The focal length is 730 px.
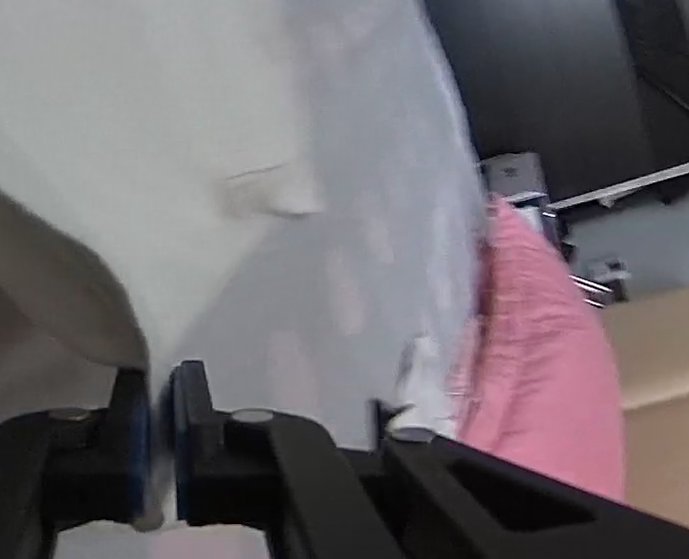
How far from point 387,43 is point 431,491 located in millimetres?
1017

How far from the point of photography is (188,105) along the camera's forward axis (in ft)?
1.281

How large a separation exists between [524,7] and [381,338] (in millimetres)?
1996

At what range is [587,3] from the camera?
229.2cm

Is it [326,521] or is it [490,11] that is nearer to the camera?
[326,521]

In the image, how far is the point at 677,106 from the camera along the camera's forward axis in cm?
236.3

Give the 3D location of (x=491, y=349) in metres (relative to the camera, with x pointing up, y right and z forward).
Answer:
(-0.098, 0.208, 1.039)

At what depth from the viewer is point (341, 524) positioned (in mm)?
74

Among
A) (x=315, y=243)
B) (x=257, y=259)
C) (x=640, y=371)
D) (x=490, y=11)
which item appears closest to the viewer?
(x=257, y=259)

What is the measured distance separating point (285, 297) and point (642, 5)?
2.256 m

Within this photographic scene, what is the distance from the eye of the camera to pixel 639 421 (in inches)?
54.96

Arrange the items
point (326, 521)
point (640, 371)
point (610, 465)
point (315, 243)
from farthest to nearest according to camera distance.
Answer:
point (640, 371), point (610, 465), point (315, 243), point (326, 521)

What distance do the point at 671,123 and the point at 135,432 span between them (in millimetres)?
2632

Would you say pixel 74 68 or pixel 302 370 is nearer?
pixel 74 68

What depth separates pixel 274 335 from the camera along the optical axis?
0.448 meters

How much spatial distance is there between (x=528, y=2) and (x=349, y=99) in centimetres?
184.5

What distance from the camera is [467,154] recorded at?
61.22 inches

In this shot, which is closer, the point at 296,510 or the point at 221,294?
the point at 296,510

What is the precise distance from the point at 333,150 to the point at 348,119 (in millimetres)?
93

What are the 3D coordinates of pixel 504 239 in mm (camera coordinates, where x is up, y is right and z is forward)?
(66, 283, 1303)

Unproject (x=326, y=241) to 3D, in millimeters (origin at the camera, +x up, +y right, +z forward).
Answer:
(29, -14, 581)

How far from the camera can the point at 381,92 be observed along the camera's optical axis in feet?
2.961

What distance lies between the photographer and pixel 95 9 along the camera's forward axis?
0.320m
